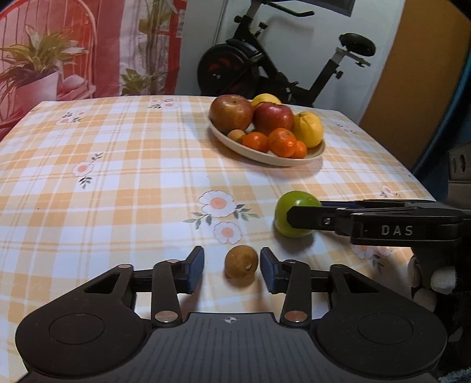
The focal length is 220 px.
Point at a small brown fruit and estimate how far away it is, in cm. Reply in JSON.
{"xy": [241, 261], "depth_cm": 15.1}
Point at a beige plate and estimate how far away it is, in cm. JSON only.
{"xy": [265, 159], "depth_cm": 27.6}
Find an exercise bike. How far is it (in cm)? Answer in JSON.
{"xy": [265, 68], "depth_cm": 113.6}
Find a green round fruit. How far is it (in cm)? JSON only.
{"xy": [291, 203], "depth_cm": 19.2}
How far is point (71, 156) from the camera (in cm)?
24.1
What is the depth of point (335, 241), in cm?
22.4
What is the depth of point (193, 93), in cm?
155.8
